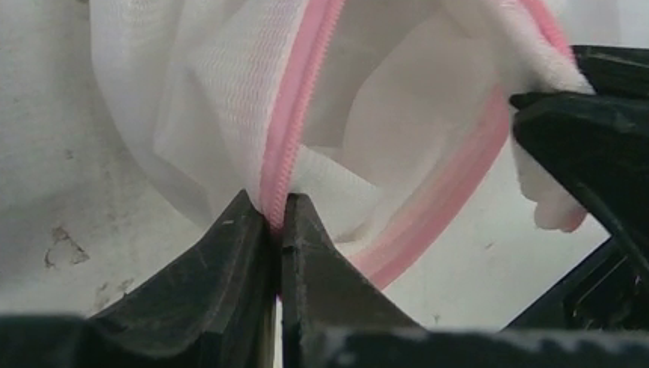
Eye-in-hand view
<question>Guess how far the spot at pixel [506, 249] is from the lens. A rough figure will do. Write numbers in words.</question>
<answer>Three hundred sixty-three millimetres</answer>
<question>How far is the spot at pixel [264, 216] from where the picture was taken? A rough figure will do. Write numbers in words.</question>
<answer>One hundred twenty-seven millimetres</answer>
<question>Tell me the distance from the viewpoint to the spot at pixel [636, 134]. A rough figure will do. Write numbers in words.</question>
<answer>One hundred nine millimetres</answer>
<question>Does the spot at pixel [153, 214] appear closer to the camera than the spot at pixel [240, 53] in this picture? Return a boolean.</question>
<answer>False</answer>
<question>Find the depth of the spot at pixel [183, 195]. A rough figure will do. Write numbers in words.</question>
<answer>One hundred seventy-nine millimetres</answer>
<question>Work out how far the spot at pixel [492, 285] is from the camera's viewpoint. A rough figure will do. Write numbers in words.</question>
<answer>Three hundred sixty millimetres</answer>
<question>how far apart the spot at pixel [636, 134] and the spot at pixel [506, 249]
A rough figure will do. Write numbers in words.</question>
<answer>Two hundred sixty-one millimetres</answer>
